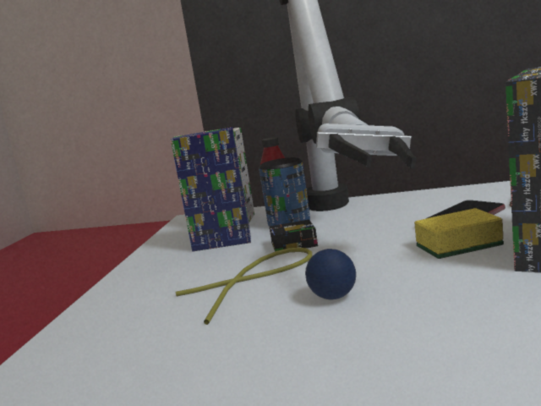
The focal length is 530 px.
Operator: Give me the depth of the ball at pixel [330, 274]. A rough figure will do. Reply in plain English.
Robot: The depth of the ball at pixel [330, 274] is 57cm.
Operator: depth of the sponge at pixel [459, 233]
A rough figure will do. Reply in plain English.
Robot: In camera coordinates, the sponge at pixel [459, 233] has a depth of 67cm.
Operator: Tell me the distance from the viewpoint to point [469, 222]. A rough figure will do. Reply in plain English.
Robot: Point [469, 222] appears at a camera distance of 68cm.
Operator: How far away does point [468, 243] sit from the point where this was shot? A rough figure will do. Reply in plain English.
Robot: The distance between the lens and point [468, 243] is 67cm.
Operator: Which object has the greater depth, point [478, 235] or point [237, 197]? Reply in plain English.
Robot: Comparing point [478, 235] with point [237, 197], the object at greater depth is point [237, 197].
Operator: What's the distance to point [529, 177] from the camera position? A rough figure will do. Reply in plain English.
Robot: Measured from the camera, point [529, 177] is 57cm away.
